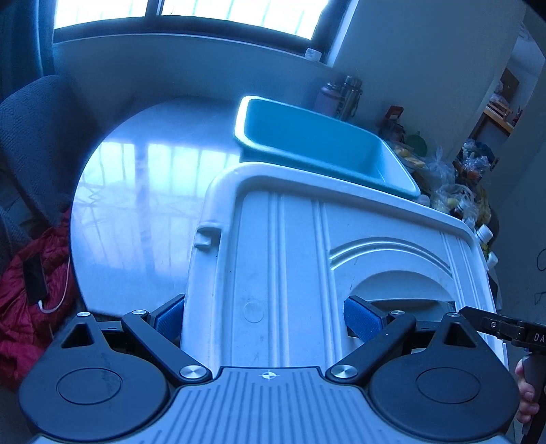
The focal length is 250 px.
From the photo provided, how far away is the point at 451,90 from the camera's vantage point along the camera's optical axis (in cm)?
80.0

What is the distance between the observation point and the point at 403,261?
0.177 metres

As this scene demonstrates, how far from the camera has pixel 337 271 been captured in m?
0.153

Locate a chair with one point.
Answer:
(38, 136)

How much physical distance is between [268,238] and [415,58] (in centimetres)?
108.3

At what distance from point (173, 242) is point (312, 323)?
11.97 inches

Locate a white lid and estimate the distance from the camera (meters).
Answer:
[293,273], 0.143 meters

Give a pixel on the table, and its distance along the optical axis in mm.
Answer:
(137, 205), 405 mm

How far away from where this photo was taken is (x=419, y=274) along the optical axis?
17.7 cm

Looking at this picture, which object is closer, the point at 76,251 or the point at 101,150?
the point at 76,251

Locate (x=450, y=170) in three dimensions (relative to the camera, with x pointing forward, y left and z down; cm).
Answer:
(75.7, -66.7, -24.5)

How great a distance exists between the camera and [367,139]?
20.15 inches

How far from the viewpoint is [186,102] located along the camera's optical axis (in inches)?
30.12

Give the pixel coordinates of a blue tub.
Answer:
(324, 147)

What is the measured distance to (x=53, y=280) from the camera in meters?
0.488

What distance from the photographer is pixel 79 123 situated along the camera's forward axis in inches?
27.55

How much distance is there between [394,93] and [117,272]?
1098 mm

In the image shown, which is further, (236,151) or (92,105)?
(92,105)

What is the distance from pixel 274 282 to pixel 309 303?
2.2cm

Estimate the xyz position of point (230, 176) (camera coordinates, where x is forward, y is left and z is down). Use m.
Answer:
(0.159, 0.025, -0.038)

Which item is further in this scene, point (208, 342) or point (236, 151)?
point (236, 151)

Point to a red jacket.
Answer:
[24,301]
